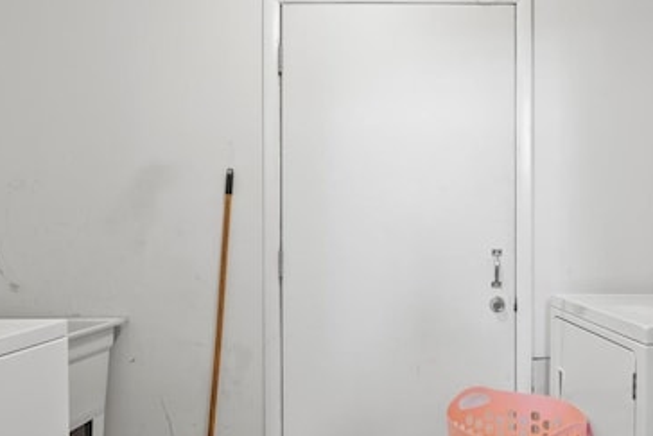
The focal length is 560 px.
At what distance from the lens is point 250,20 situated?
2169 millimetres

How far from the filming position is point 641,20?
1972 millimetres

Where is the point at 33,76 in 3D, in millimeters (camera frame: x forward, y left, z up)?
(2282, 1069, 523)

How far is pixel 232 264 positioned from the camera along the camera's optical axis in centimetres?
215

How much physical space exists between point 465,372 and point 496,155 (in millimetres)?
810

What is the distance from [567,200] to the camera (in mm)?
1991

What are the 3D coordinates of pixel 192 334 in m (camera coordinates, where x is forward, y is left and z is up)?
(2.17, 0.48, -0.44)

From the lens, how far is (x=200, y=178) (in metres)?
2.19

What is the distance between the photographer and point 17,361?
1.16 meters

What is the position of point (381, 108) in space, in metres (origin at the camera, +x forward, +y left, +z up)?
(2.07, -0.21, 0.40)

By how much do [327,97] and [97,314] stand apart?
1.18m

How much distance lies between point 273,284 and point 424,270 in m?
0.56

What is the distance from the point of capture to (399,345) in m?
2.04

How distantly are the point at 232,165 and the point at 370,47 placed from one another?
0.67 m

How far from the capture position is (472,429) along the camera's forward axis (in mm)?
1651

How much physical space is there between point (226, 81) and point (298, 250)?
0.68 m

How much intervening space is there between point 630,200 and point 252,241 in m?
1.42

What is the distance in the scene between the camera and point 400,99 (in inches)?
81.2
